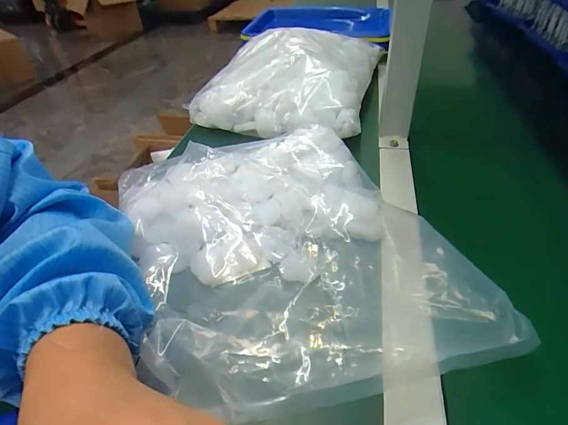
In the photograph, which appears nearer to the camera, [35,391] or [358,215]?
[35,391]

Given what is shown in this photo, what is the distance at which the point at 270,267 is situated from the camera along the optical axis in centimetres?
34.2

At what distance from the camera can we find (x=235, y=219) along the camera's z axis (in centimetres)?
33.3

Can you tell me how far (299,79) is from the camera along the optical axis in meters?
0.498

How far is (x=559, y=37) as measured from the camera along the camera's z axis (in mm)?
765

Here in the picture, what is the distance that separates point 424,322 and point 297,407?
0.375 feet

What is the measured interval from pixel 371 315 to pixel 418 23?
318 millimetres

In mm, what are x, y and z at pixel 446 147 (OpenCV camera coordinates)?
(235, -95, 514)

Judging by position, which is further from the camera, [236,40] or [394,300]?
[236,40]

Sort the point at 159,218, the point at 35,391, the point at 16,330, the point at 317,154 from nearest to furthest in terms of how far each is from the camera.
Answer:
1. the point at 35,391
2. the point at 16,330
3. the point at 159,218
4. the point at 317,154

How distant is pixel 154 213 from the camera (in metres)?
0.374

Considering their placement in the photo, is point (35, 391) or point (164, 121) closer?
point (35, 391)

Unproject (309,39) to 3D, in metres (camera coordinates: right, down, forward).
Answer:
(0.041, -0.276, 0.564)

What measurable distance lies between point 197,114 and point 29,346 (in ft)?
1.322

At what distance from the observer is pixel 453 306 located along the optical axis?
28.3 cm

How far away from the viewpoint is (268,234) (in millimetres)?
327

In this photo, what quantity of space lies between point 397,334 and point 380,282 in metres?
0.062

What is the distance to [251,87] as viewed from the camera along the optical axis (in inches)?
20.11

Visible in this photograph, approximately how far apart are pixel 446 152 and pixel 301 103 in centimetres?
22.2

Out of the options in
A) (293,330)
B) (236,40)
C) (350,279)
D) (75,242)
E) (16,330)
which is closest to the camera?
(16,330)

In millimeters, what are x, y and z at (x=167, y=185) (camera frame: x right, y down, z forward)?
(-143, -33, 434)

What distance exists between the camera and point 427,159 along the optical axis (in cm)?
51.8

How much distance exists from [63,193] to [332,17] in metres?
0.738
